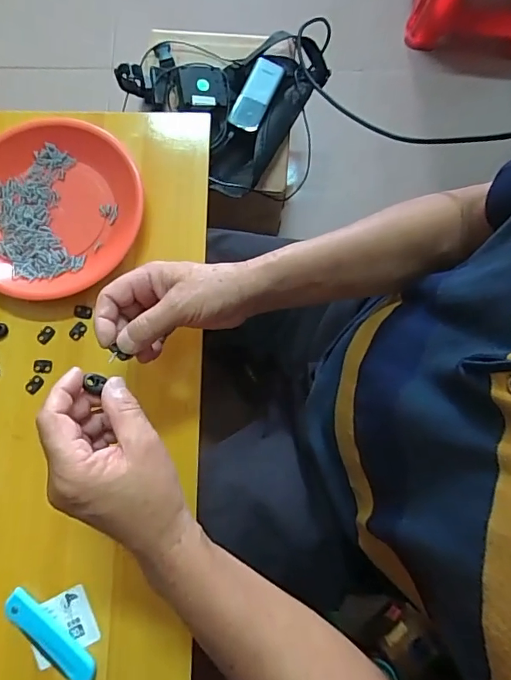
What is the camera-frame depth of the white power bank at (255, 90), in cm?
79.2
